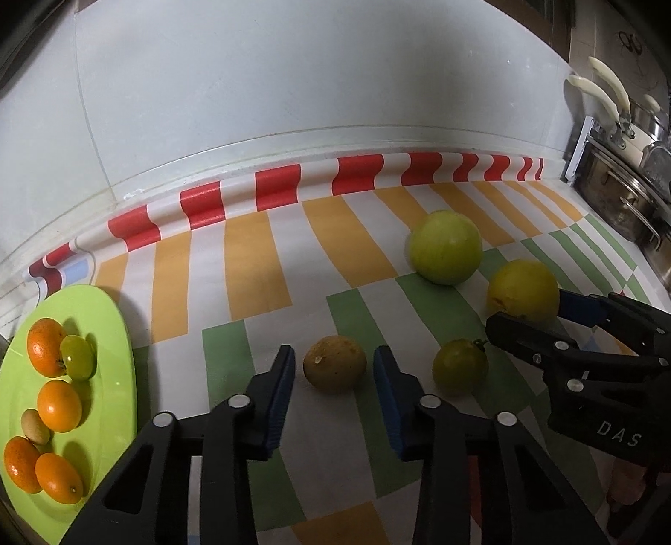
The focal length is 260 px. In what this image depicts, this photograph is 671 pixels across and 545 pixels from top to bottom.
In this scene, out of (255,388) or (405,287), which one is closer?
(255,388)

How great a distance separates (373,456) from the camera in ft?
0.316

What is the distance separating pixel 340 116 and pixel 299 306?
0.570ft

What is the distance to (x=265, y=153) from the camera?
0.208 meters

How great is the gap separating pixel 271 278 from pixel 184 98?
0.533ft

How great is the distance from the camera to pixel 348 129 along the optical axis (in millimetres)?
220

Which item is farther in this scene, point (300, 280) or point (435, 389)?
point (300, 280)

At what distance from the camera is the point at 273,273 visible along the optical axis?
0.565 ft

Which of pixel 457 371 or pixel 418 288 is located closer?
pixel 457 371

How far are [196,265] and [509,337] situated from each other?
207mm

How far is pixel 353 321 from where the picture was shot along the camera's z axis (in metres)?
0.148

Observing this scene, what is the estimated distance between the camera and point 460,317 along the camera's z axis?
15.0cm

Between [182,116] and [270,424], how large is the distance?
219 mm

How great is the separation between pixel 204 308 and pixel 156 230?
4.17 inches

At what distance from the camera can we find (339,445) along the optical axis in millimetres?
100

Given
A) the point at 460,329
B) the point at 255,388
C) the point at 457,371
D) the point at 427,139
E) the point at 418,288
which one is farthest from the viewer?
the point at 427,139

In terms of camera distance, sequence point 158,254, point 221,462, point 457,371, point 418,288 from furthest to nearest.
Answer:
point 158,254
point 418,288
point 457,371
point 221,462

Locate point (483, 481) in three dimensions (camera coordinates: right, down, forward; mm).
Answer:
(43, 60, 48)

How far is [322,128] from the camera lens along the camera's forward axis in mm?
213

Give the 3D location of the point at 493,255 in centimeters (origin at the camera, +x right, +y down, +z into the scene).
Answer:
(13.3, -1.6, 19.2)

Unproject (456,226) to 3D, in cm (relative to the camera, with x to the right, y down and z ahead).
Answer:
(7.5, -3.0, 15.0)

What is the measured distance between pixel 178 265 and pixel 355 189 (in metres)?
0.173

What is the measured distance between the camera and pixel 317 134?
0.214 metres
